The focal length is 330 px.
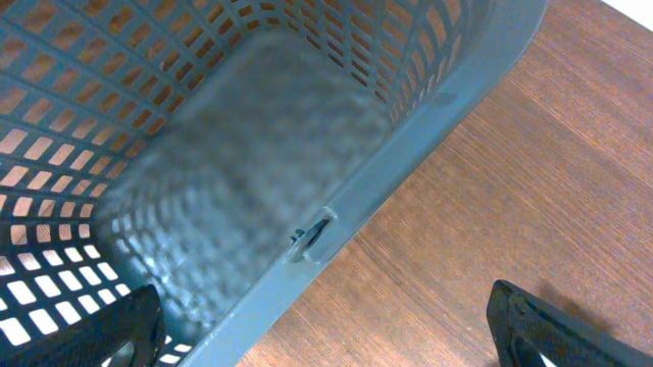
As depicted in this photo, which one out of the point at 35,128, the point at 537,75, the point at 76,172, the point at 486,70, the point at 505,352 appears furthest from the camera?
the point at 537,75

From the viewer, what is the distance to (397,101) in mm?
346

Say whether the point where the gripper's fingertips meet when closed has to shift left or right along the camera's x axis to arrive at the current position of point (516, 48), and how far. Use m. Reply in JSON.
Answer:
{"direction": "right", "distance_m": 0.076}

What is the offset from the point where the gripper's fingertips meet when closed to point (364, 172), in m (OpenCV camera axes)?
(0.015, -0.038, 0.034)

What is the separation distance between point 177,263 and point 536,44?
1.684 feet

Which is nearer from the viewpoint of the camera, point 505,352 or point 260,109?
point 505,352

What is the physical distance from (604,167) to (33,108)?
1.908 ft

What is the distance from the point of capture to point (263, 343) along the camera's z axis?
1.319 ft

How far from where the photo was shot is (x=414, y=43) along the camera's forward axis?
243 millimetres

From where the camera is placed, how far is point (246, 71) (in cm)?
41.7

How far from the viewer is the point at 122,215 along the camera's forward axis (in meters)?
0.41

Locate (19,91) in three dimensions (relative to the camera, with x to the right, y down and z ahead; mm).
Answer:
(-254, -77, 271)

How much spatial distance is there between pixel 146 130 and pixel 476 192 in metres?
0.40

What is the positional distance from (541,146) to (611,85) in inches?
4.28

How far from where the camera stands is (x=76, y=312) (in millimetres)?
315

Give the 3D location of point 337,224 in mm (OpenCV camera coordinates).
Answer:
(3, 15, 126)

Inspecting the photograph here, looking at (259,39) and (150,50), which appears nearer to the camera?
(150,50)

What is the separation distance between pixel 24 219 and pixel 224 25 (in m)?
0.30

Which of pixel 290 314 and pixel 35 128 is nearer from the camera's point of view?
pixel 35 128

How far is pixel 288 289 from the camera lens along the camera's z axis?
0.13 m

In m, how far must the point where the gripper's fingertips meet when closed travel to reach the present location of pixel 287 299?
0.04

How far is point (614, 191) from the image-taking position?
0.37 m

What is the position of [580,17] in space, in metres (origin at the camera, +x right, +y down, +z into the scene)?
(0.307, -0.203, 0.399)

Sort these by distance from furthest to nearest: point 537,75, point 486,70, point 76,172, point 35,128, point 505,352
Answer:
point 537,75, point 76,172, point 35,128, point 486,70, point 505,352

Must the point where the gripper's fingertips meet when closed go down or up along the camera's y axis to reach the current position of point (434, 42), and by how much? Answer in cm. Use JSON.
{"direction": "up", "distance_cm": 12.8}

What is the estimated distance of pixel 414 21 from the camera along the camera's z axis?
0.740 ft

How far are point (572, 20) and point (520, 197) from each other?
8.98 inches
